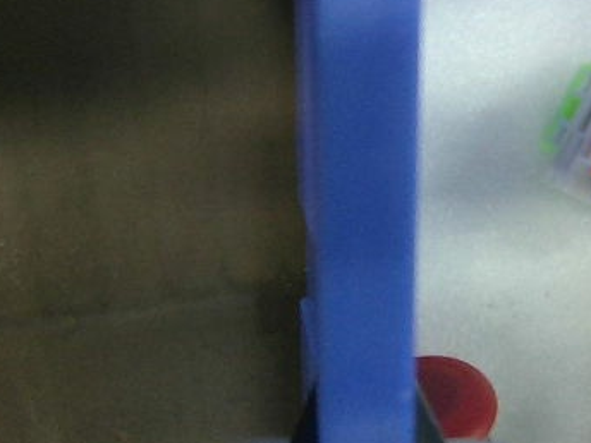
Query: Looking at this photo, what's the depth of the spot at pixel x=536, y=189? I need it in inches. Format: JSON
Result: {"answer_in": 10.4}
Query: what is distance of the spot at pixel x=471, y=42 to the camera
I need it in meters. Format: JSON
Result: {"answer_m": 0.239}
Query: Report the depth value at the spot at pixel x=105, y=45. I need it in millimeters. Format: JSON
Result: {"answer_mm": 234}
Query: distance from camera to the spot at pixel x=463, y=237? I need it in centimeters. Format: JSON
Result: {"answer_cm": 26.8}
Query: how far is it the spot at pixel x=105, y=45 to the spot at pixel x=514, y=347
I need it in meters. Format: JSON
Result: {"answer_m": 0.174}
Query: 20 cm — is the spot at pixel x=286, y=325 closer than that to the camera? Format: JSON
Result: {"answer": false}
